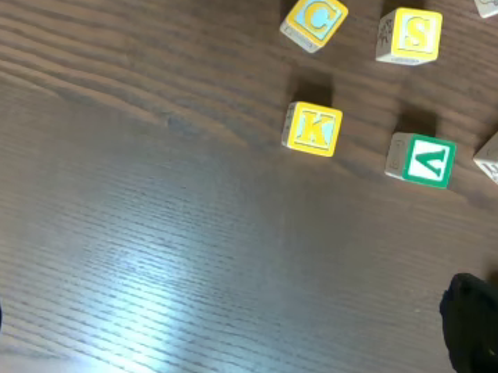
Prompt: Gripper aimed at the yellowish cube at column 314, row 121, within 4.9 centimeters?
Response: No

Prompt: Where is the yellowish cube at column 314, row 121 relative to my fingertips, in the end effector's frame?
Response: Right by 6.2 centimeters, then down by 4.2 centimeters, then forward by 19.1 centimeters

